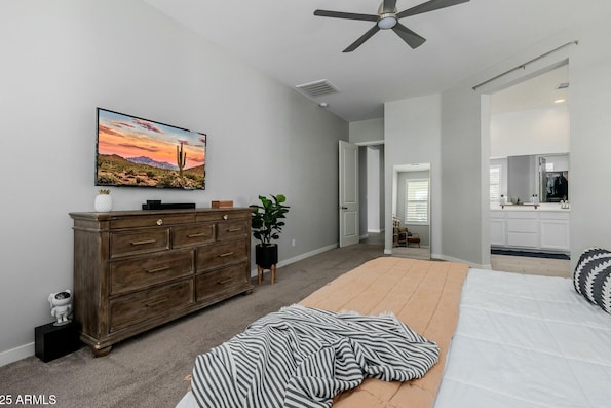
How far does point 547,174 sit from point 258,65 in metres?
6.10

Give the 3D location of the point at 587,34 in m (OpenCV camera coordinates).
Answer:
(2.98, -1.79, 2.78)

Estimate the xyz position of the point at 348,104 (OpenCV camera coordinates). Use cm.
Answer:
(88, -202, 549)

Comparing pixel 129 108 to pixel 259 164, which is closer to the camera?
pixel 129 108

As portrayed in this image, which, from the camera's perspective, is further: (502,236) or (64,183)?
(502,236)

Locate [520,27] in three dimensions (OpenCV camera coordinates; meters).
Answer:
(2.43, -2.00, 3.00)

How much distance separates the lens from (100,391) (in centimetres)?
165

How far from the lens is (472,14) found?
2.78 meters

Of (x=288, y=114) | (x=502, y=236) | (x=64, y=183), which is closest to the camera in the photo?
(x=64, y=183)

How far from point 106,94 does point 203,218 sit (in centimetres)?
135

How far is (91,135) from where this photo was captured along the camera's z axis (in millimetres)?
2315

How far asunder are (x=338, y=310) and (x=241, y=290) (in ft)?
6.60

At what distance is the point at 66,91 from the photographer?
2.17 meters

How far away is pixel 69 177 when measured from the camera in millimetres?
2202

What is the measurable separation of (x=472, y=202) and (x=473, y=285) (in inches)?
122

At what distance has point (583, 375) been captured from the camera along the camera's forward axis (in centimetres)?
85

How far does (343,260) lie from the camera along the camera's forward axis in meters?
4.87

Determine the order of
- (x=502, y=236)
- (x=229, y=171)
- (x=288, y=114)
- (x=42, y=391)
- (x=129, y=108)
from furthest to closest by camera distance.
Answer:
1. (x=502, y=236)
2. (x=288, y=114)
3. (x=229, y=171)
4. (x=129, y=108)
5. (x=42, y=391)

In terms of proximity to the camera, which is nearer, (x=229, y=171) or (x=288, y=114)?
(x=229, y=171)

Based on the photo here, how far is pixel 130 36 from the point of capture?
2563mm

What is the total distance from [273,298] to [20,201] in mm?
2261

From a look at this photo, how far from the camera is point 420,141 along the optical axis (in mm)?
5168

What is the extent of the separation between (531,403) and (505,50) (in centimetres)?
426
